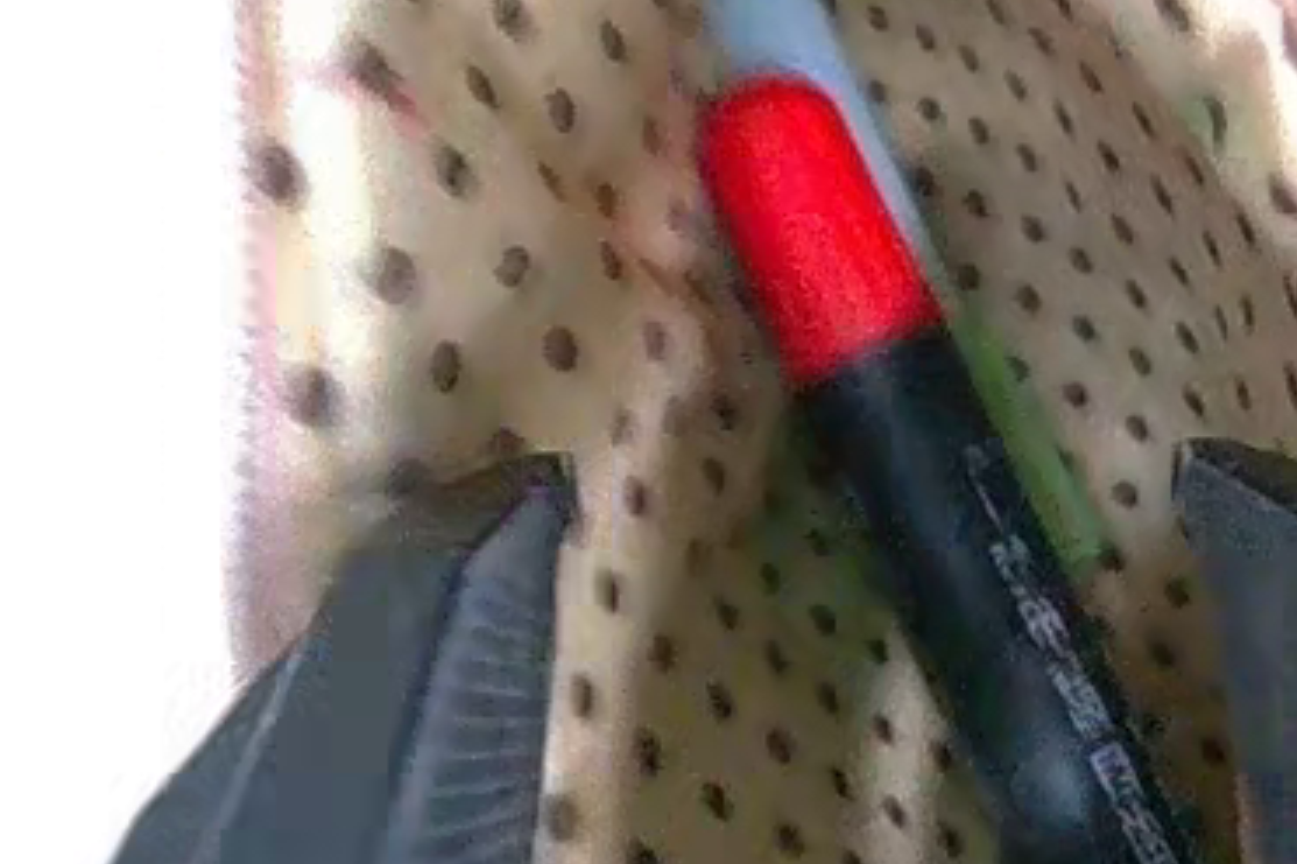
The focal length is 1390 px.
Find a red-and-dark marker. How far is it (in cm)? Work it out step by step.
Pixel: (889, 400)
Opposite edges: (933, 678), (1081, 613)
Apparent size = √((1081 - 933)² + (678 - 613)²) = 162 px
Physical size ≈ 1.6 cm
Depth = focal length × physical size / apparent size = 1390 × 1.6 / 162 = 13.7 cm
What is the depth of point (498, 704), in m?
0.077
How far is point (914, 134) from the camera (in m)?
0.156
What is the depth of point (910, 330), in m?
0.141
